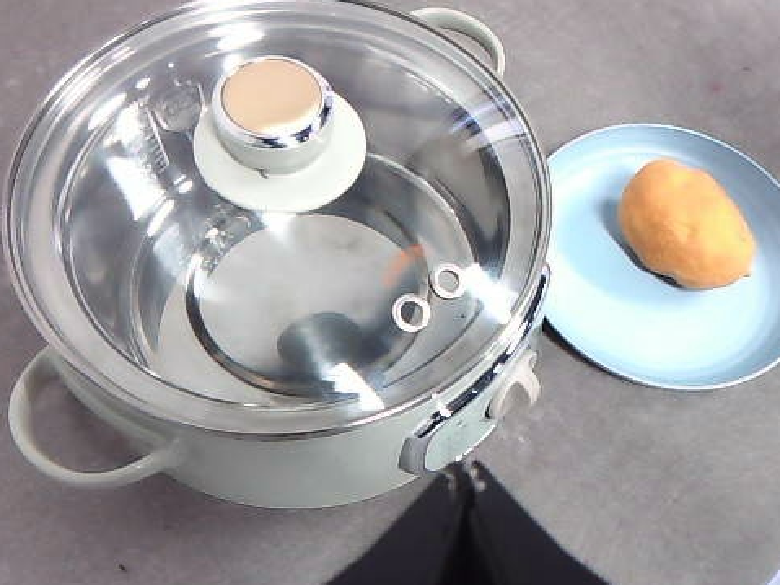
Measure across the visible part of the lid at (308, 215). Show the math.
Actual size: about 24.3 cm
Edges: (9, 196), (548, 232)
Size in pixels = sqrt((548 - 9)^2 + (232 - 196)^2) = 540 px
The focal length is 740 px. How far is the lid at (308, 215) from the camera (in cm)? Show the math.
Depth = focal length * actual size / size in pixels = 740 * 24.3 / 540 = 33.3 cm
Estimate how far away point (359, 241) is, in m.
0.409
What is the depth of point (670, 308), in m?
0.487
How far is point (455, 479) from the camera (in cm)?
12.2
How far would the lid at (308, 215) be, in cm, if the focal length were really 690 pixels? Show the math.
Depth = focal length * actual size / size in pixels = 690 * 24.3 / 540 = 31.1 cm
